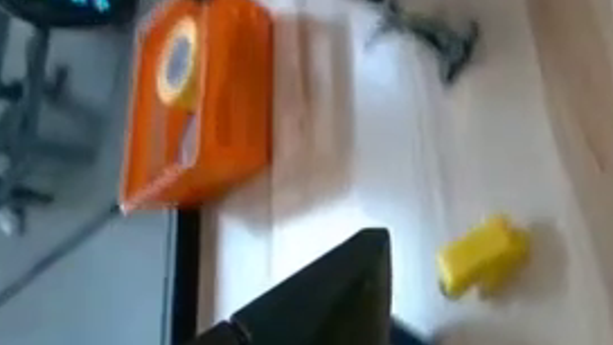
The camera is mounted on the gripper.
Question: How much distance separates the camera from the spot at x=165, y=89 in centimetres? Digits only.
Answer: 53.8

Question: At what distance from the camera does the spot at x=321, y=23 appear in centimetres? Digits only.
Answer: 49.1

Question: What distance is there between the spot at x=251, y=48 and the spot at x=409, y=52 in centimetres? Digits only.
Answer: 15.6

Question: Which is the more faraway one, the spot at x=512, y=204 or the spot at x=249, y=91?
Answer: spot at x=249, y=91

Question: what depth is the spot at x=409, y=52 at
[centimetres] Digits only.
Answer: 40.7

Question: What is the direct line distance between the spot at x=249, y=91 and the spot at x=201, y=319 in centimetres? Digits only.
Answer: 15.6

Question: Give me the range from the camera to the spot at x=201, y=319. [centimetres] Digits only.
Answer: 52.1

